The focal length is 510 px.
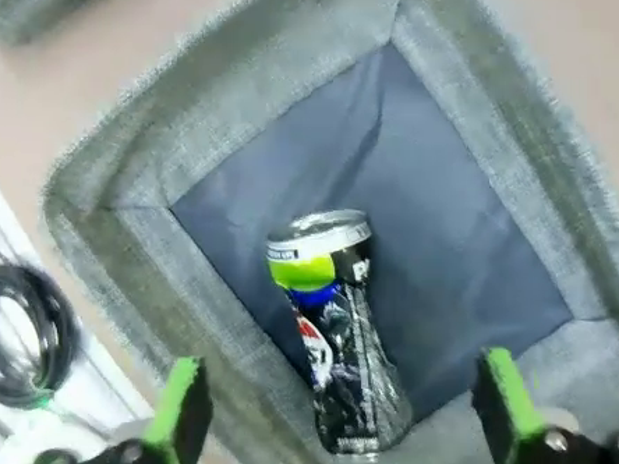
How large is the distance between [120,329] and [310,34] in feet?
0.59

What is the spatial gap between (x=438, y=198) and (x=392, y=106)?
58 millimetres

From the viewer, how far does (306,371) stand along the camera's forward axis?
30.2 centimetres

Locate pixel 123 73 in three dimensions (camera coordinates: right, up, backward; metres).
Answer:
(-0.114, 0.095, -0.281)

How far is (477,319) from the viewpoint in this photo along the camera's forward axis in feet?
0.94

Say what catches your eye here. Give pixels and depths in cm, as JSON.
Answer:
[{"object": "Can basket", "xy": [501, 85], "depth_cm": 22.8}, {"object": "black can", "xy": [338, 329], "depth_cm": 25.7}]

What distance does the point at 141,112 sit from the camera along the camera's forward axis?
0.22 meters

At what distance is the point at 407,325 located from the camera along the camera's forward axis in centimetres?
29.3

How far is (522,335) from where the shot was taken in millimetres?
286

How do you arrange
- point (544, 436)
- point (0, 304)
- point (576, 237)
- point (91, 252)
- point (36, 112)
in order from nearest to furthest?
point (544, 436) → point (91, 252) → point (576, 237) → point (36, 112) → point (0, 304)

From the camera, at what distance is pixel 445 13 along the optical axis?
23.0 centimetres

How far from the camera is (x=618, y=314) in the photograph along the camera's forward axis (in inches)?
10.08

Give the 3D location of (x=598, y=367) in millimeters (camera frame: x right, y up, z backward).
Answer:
(179, -86, -270)

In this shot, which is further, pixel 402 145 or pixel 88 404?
pixel 88 404

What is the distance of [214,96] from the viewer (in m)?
0.27

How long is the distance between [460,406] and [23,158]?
0.33 metres

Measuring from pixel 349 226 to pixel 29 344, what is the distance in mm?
394

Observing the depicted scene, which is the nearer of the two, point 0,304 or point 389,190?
point 389,190
